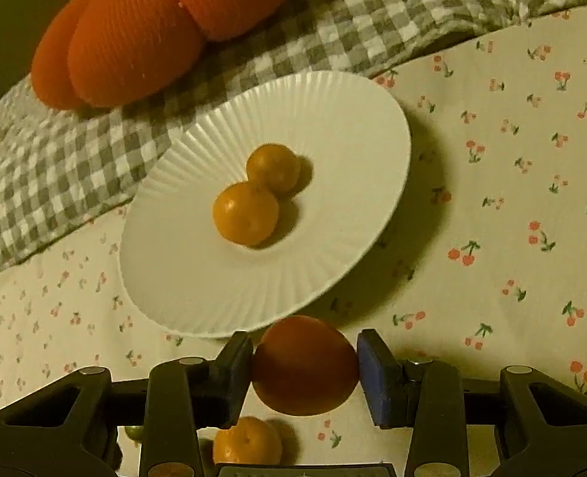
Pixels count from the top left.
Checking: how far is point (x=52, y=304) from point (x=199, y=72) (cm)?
Straight-line distance, point (x=52, y=304) to point (x=199, y=72): 25.9 centimeters.
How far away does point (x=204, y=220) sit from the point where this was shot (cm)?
The range from the camera to point (x=204, y=220) is 32.8 centimeters.
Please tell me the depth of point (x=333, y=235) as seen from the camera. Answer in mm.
Point (x=333, y=235) has a depth from the camera of 258 millimeters.
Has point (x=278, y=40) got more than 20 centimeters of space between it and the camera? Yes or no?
yes
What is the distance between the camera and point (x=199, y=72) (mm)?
In camera coordinates, point (x=199, y=72) has a depth of 392 millimeters.
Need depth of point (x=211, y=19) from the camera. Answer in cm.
The estimated depth of point (x=211, y=19) from the camera is 33.4 centimeters.
